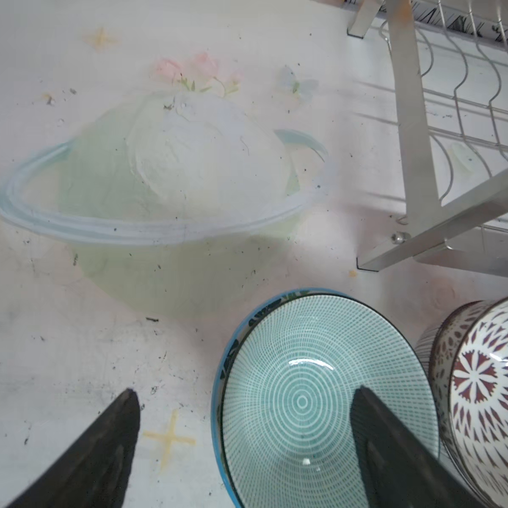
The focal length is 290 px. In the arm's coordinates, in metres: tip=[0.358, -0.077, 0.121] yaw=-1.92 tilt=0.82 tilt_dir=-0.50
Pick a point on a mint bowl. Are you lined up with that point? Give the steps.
Mint bowl: pixel (300, 387)
Where the gripper would land, going straight down: (228, 392)
Error right in the picture ≈ 0.057 m
Error up in the picture ≈ -0.004 m
Picture right, in the arm's axes = (cos(yaw), sin(yaw)) = (cos(-1.92), sin(-1.92)) = (-0.342, -0.940)
Picture up, in the arm's axes = (-sin(yaw), cos(yaw)) = (0.940, -0.342)
Move = error right × picture right + error up × picture up = 0.057 × (-0.342, -0.940) + (-0.004) × (0.940, -0.342) = (-0.023, -0.052) m
Target = tip + move = (0.358, -0.077) + (-0.023, -0.052) = (0.335, -0.129) m
Distance to move = √((-0.023)² + (-0.052)²) = 0.057 m
Lined up (within 0.02 m)? 0.057 ≥ 0.02, so no
